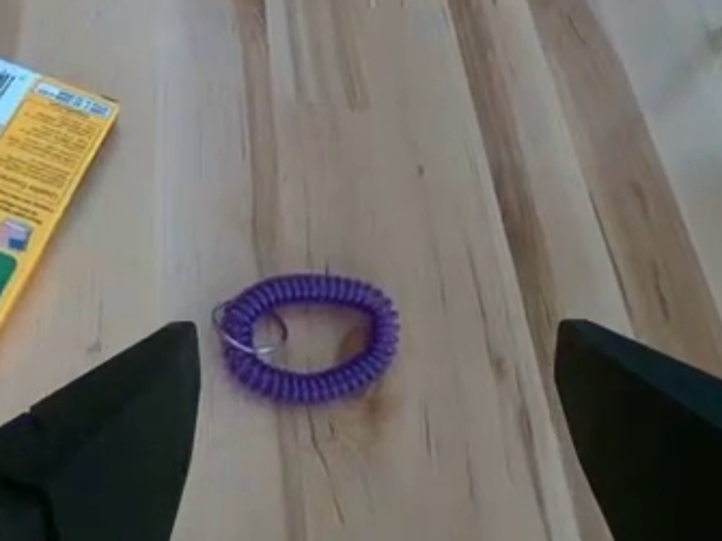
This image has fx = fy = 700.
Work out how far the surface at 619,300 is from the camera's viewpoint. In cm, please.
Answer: About 27.3 cm
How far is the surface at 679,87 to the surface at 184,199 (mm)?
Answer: About 252 mm
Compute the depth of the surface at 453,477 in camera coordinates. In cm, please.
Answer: About 22.3 cm
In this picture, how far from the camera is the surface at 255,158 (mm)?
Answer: About 251 mm
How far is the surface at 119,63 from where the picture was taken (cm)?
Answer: About 25.1 cm
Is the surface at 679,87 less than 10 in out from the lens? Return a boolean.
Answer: False
